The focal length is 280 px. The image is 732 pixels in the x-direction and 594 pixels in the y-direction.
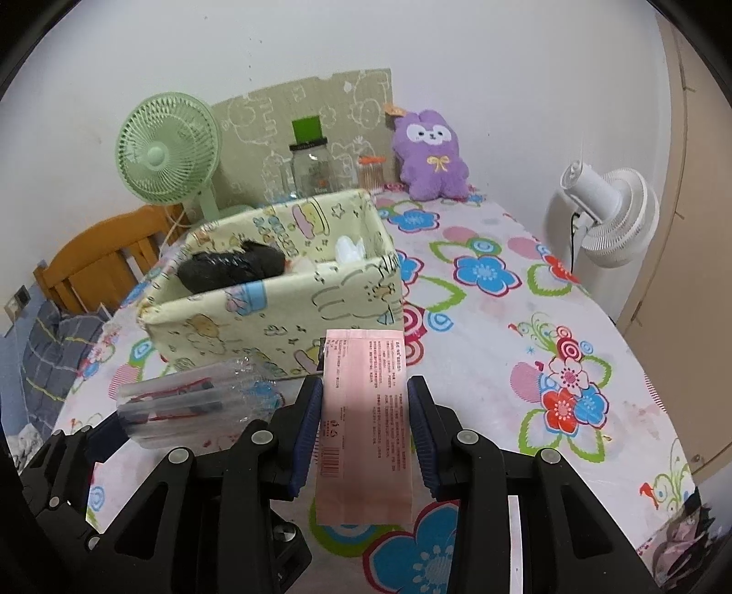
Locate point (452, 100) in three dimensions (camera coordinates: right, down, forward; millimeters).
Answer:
(200, -480, 478)

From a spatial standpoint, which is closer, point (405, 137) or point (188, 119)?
point (188, 119)

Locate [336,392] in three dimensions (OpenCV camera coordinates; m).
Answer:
(-0.012, 0.035, 0.119)

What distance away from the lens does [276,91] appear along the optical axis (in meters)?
0.448

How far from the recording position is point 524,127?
507 millimetres

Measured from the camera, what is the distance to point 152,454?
0.561 ft

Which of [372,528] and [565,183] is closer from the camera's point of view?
[372,528]

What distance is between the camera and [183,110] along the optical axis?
28.8cm

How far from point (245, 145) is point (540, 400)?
699 millimetres

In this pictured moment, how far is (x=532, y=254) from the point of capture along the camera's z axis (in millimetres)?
325

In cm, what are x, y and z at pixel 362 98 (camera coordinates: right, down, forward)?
(-0.3, -46.2, 47.8)

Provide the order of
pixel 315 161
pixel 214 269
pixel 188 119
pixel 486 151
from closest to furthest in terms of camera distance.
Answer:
pixel 214 269
pixel 188 119
pixel 315 161
pixel 486 151

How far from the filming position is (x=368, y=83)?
45.4 centimetres

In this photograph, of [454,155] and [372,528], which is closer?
[372,528]

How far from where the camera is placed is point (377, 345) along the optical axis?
0.439ft

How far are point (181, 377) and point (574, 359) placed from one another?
0.293m

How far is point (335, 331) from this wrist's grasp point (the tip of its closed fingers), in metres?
0.033

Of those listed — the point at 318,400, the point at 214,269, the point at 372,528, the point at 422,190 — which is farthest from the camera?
the point at 422,190

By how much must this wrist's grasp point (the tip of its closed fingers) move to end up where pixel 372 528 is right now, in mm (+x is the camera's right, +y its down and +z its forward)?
(4, 91, 2)

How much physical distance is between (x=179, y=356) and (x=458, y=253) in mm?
327

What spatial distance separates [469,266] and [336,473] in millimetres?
283

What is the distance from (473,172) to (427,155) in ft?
0.693

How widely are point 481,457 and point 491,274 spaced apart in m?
0.273

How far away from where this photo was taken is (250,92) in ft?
1.442

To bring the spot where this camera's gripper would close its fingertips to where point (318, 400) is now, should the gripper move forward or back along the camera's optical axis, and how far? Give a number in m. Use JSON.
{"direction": "back", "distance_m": 0.021}

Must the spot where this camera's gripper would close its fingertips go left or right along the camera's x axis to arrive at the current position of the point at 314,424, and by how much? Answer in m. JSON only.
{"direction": "left", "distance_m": 0.020}

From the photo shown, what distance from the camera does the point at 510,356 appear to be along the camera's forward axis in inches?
8.36
